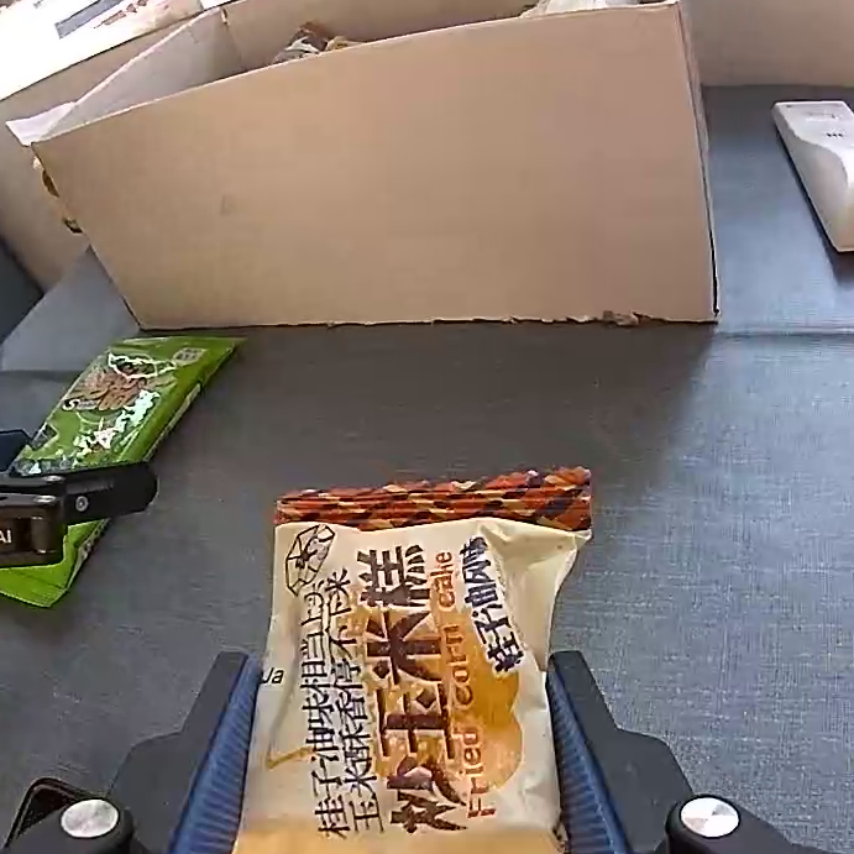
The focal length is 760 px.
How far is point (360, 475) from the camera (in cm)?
25.9
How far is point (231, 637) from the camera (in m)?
0.229
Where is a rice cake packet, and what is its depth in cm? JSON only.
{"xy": [403, 759], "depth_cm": 10.1}
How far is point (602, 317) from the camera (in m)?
0.271
